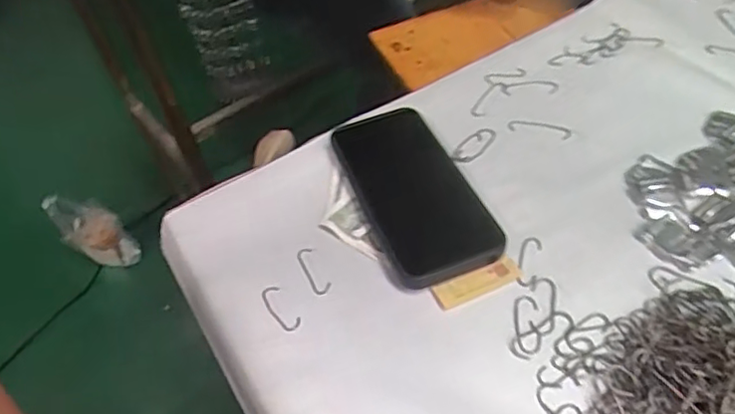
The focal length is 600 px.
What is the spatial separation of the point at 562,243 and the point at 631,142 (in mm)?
122

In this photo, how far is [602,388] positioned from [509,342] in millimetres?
59

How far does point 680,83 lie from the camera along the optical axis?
537 mm

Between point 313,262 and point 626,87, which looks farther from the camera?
point 626,87

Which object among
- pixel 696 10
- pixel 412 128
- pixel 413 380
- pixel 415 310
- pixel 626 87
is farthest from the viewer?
pixel 696 10

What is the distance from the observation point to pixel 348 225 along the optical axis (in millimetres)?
453

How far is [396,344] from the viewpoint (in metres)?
0.39

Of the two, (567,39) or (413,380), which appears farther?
(567,39)

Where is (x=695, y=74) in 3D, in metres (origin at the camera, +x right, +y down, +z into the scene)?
(0.297, -0.120, 0.546)

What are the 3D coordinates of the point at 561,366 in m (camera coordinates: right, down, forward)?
(0.118, 0.098, 0.369)

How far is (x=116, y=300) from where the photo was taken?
5.095 ft

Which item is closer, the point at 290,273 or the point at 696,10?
the point at 290,273

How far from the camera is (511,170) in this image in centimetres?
48.6

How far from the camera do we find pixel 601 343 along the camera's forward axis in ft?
1.23

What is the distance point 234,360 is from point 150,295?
1.18m

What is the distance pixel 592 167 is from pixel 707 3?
29.2 cm

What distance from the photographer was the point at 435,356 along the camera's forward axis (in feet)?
1.24

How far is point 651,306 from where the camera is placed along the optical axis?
385 millimetres

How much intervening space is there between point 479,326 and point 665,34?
389 mm

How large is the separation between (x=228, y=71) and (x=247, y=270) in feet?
5.24

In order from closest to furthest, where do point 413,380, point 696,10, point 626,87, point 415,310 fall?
point 413,380 → point 415,310 → point 626,87 → point 696,10

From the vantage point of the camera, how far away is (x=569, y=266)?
16.48 inches

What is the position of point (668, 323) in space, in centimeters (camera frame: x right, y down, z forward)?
(18.3, 7.1, 36.6)
